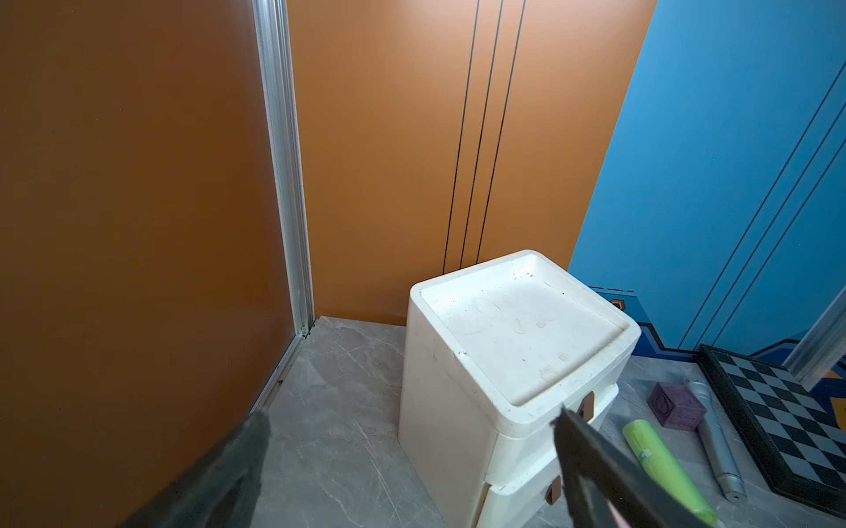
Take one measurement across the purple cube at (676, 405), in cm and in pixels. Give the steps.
True span ≈ 7.9 cm
Opposite edges: (659, 422), (690, 392)
Span in the image = √((690 − 659)² + (422 − 392)²) = 43 px
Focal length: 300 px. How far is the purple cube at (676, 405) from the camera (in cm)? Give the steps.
Distance from the camera = focal length × true span ÷ span in the image = 300 × 7.9 ÷ 43 = 55.1 cm
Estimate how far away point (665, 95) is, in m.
0.545
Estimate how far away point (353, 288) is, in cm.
73.4
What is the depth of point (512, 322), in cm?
40.0
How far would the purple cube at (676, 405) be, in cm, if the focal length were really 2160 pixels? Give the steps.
Distance from the camera = focal length × true span ÷ span in the image = 2160 × 7.9 ÷ 43 = 396.8 cm
